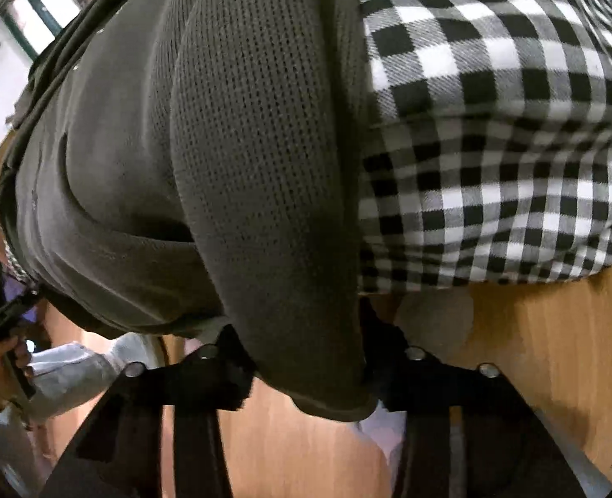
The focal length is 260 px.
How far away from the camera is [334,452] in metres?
0.304

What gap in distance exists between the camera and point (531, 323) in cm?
26.7

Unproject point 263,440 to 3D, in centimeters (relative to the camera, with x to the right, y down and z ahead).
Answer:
(-7.2, 31.5, 34.7)

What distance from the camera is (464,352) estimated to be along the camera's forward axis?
0.298m

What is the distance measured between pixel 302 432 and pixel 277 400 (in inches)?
2.63

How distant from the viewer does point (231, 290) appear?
7.4 cm

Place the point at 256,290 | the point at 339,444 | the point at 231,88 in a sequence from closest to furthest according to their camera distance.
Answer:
the point at 231,88 < the point at 256,290 < the point at 339,444

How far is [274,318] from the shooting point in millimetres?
77

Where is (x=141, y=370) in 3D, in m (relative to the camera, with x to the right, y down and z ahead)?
(-0.057, 0.042, 0.070)

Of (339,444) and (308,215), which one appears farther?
(339,444)

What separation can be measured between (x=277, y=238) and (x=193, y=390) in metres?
0.052

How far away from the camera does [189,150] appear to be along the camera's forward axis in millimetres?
57

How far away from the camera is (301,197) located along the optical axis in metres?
0.061

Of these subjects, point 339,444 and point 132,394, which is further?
point 339,444

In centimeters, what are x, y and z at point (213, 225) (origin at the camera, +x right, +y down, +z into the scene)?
(-2.4, -0.6, 6.5)

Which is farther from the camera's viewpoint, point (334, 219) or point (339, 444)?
point (339, 444)

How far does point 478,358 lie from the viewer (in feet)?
0.932

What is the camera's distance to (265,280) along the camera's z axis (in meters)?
0.071

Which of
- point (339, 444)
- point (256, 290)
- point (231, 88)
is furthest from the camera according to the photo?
point (339, 444)

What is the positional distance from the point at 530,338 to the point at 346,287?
0.380 metres

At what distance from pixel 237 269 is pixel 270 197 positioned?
0.022 meters

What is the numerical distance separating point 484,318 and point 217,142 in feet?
1.273
